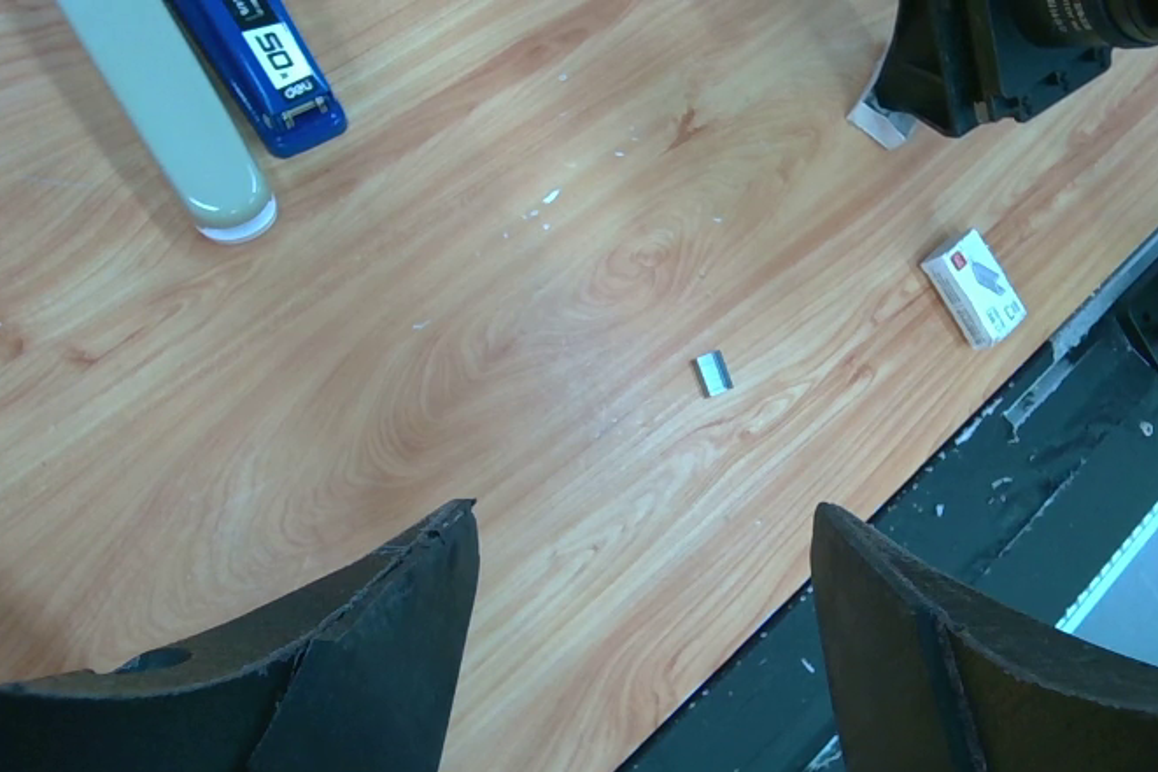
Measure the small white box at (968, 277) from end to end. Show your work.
True size ≈ 5.6 cm
Opposite edges: (947, 243), (1005, 335)
Apparent size = √((1005 − 947)² + (335 − 243)²) = 109 px
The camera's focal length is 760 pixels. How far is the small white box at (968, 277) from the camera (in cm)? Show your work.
Depth = focal length × true size ÷ apparent size = 760 × 5.6 ÷ 109 = 39.0 cm
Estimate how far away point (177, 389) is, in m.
0.28
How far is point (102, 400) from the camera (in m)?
0.27
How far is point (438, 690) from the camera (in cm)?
12.1
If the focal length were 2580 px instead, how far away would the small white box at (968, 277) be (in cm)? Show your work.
Depth = focal length × true size ÷ apparent size = 2580 × 5.6 ÷ 109 = 132.6 cm
